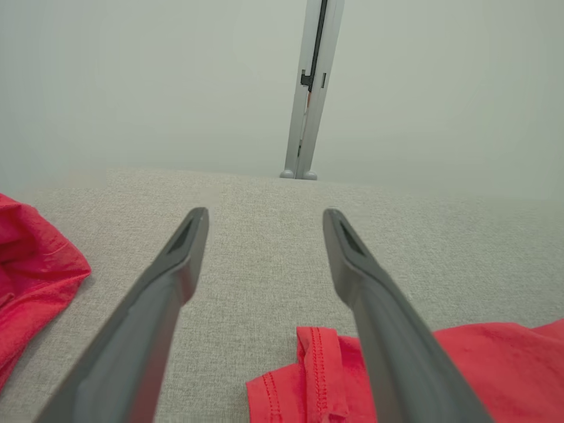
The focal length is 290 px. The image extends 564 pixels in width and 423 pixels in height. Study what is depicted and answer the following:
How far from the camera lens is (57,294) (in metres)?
0.210

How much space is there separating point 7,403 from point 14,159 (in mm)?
823

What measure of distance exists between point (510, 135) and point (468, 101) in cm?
18.4

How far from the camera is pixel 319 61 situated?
2.243 feet

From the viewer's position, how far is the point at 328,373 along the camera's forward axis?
0.182 meters

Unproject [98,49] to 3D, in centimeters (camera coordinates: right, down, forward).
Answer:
(-41.9, -37.3, 60.0)

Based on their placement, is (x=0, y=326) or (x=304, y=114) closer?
(x=0, y=326)

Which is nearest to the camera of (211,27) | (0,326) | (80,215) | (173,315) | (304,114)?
(173,315)

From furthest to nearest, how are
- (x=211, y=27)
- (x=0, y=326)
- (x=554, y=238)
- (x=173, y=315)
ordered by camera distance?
(x=211, y=27)
(x=554, y=238)
(x=0, y=326)
(x=173, y=315)

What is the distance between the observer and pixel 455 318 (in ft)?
0.873

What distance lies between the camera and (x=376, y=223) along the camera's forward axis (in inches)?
14.94

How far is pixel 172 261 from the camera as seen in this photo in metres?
0.077

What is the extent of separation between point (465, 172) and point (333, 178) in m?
0.395

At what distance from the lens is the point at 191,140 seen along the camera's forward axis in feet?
2.430

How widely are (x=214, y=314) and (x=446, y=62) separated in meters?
0.797

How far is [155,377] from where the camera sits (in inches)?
2.45

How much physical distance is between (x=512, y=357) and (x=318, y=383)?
0.525 ft

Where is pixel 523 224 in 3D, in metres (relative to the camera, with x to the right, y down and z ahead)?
(0.356, 0.018, 0.445)

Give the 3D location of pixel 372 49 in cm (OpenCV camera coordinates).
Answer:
(21.4, -38.3, 67.8)

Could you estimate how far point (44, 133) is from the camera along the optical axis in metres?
0.678

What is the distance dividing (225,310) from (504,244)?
36.0cm

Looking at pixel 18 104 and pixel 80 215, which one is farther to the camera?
pixel 18 104

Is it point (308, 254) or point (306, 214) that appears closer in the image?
point (308, 254)
